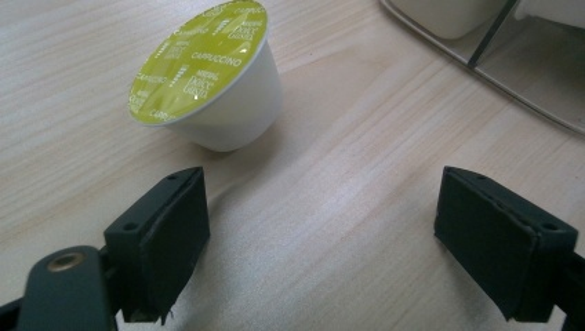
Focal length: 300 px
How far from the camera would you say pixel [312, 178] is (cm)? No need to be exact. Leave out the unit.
12
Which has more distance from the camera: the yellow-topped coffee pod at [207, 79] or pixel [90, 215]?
pixel [90, 215]
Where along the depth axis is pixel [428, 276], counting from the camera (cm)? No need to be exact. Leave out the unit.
10
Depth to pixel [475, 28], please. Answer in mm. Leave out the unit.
143
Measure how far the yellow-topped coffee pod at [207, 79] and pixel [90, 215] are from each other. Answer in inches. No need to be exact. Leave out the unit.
3
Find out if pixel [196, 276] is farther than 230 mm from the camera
No.
